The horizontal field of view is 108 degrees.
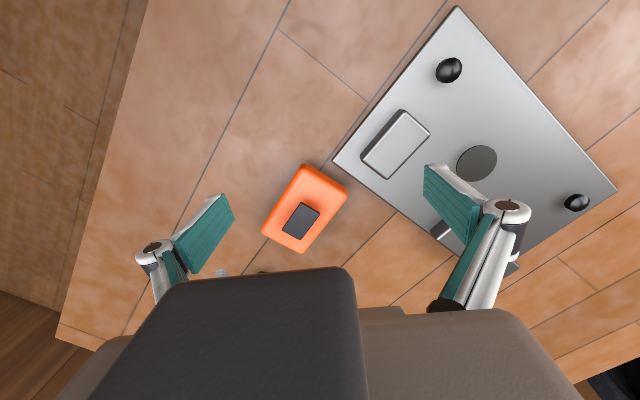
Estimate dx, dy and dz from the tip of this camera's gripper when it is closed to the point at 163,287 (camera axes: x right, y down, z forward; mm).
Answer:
(-71, 43, -69)

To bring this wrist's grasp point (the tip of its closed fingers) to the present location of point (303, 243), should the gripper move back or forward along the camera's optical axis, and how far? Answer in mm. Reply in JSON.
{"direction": "forward", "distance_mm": 191}

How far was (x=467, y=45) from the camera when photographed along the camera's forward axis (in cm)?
26.3

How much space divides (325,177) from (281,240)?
12.1 centimetres

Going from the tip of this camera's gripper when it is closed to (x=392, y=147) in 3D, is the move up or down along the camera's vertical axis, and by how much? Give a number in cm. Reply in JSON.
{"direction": "up", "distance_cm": 6.2}

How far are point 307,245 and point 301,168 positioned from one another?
0.411 ft

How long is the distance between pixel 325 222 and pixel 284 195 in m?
0.073

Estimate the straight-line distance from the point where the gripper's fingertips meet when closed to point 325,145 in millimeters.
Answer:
171

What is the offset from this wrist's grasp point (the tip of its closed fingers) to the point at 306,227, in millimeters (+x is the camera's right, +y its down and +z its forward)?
(-21, 43, 157)

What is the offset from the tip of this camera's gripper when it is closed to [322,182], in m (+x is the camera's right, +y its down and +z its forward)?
(0.002, -0.019, 0.146)

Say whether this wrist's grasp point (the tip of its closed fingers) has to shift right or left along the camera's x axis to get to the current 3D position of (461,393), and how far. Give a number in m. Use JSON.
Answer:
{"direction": "right", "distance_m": 0.020}

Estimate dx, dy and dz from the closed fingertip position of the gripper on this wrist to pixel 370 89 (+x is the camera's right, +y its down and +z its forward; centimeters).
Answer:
(6.2, -13.5, 12.1)

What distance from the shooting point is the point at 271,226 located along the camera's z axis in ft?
1.153

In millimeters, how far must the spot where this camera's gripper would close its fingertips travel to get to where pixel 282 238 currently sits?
208

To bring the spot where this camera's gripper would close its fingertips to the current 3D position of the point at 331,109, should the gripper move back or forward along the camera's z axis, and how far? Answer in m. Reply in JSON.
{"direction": "forward", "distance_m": 0.133}

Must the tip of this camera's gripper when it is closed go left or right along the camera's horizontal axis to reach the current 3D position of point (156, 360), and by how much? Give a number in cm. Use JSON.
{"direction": "left", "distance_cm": 2.1}

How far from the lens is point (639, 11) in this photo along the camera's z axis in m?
0.252

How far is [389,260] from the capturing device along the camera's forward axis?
0.417 m

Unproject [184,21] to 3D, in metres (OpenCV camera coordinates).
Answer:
(-0.156, -0.206, 0.268)

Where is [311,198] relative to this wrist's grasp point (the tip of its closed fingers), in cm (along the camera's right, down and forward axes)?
(-1.4, 0.2, 15.5)
